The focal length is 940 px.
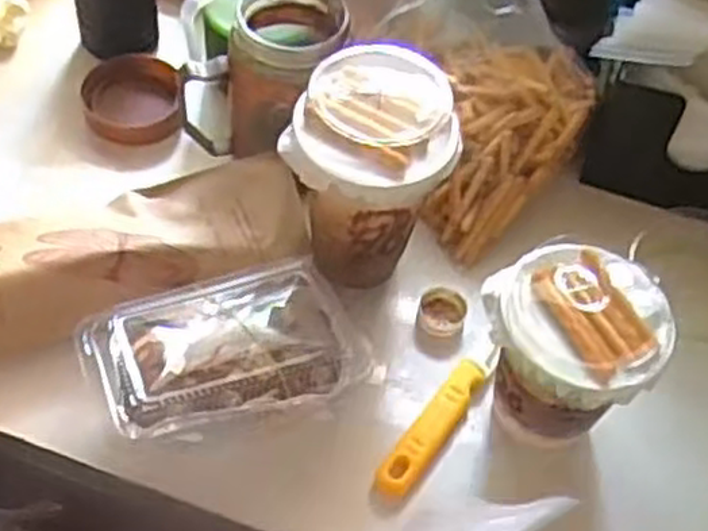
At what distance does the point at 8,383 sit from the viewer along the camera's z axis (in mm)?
541

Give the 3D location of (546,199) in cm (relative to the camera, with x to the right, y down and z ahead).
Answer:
(13.2, -4.5, 64.0)

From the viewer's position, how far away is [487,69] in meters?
0.63

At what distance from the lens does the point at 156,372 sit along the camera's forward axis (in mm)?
506

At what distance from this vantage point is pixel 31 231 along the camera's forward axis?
1.858ft

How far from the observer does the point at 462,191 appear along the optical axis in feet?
2.04

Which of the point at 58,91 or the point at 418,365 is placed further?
the point at 58,91

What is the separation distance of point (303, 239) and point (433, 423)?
14.2cm

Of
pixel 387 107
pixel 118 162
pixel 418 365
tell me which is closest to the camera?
pixel 387 107

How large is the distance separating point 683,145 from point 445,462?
0.893 feet

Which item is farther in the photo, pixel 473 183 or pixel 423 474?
pixel 473 183

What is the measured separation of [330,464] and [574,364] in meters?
0.15

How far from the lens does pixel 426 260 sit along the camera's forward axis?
622mm

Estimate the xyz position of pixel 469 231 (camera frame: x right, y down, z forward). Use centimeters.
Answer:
(7.7, -2.3, 62.3)

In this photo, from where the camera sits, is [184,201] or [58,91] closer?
[184,201]

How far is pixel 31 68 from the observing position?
692 mm

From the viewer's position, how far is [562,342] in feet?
1.55

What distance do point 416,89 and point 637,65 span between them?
0.610ft

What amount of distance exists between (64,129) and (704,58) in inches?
17.35

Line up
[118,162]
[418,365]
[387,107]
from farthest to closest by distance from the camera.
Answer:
[118,162] → [418,365] → [387,107]

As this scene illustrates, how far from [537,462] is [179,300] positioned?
0.23m

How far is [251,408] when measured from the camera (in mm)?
502

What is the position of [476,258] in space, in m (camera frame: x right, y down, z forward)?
(0.082, -0.005, 0.625)
